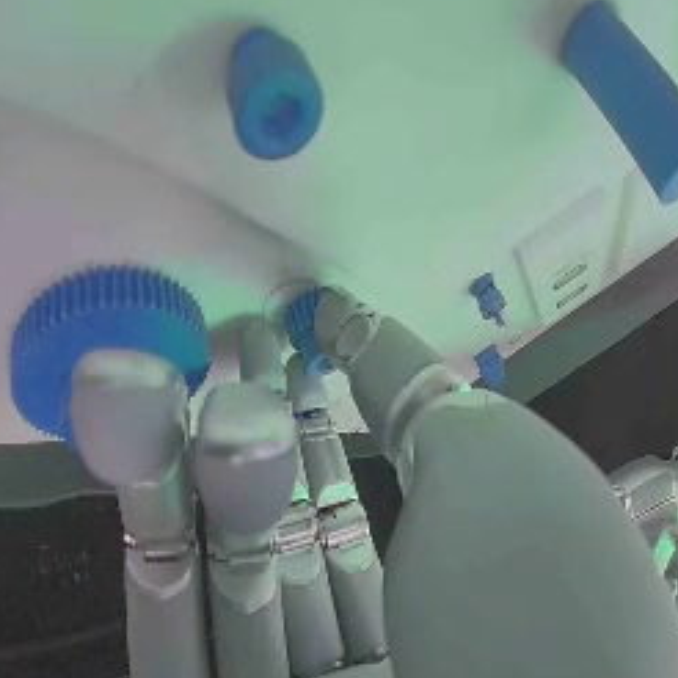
Depth reading at the spot at pixel <194, 199>? Round it. Reply in plain English. Around 9 cm.
Tell me the distance from the viewpoint to the spot at pixel <635, 224>. Round it. Reply in plain English. The depth is 17 cm.
Of the spot at pixel <216, 332> and the spot at pixel <527, 62>, which is a longer way from the camera? Reply in plain English. Farther: the spot at pixel <216, 332>
What distance is there between the blue toothed gear at <95, 332> and the spot at pixel <381, 161>? Round it. Reply in plain English. It's about 8 cm.
At what distance from the camera does the blue toothed gear at <95, 332> appear? Round it. Reply in plain English. 9 cm or so.
